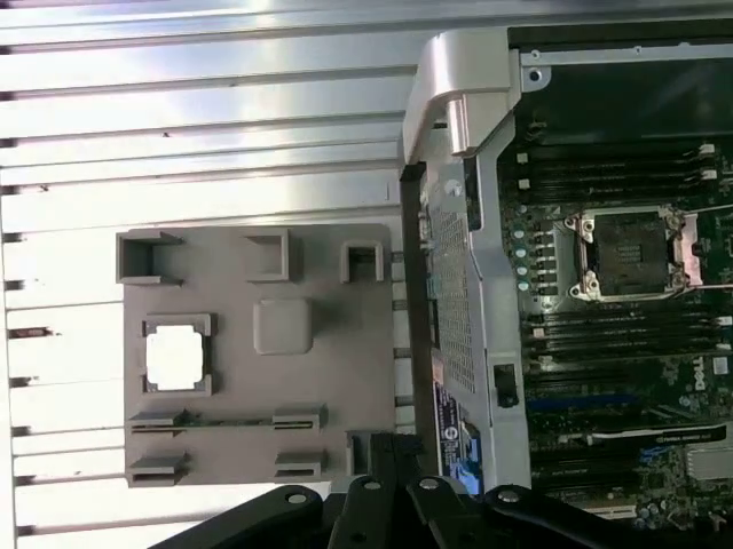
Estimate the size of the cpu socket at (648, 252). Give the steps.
Physical span: about 9.3 cm
Edge pixels: (576, 257), (695, 249)
Apparent span = sqrt((695 - 576)^2 + (257 - 249)^2) = 119 px
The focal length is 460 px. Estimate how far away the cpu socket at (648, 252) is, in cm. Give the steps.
Distance = focal length * physical span / apparent span = 460 * 9.3 / 119 = 35.9 cm
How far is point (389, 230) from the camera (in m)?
0.377
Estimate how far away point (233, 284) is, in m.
0.367
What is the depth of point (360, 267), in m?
0.361
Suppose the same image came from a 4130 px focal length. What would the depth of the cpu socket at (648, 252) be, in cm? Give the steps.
Distance = focal length * physical span / apparent span = 4130 * 9.3 / 119 = 322.8 cm
